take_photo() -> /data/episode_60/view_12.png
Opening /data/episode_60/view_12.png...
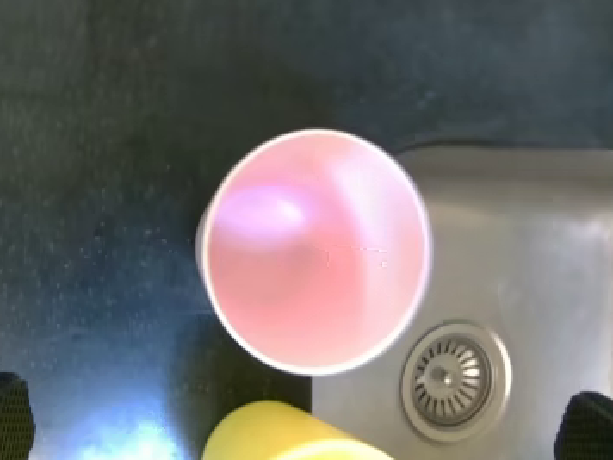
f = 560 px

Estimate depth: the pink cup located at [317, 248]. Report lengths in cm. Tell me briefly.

26.5 cm.

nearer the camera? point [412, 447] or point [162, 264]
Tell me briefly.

point [162, 264]

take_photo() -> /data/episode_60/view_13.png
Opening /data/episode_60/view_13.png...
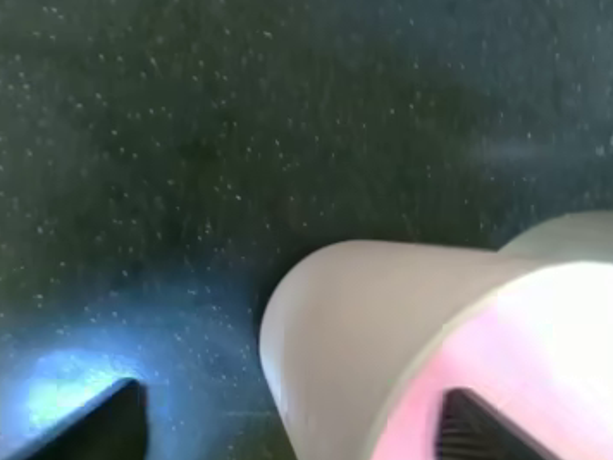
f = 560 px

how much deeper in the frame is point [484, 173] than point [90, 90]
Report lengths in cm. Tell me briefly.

5.6 cm more distance.

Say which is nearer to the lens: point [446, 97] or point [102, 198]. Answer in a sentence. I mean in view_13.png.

I'd say point [102, 198].

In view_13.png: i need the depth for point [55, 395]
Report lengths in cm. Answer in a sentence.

It's about 14.8 cm away.

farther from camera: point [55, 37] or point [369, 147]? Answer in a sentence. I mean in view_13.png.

Point [369, 147] is further.

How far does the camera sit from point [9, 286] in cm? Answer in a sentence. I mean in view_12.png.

I'd say 22.2 cm.

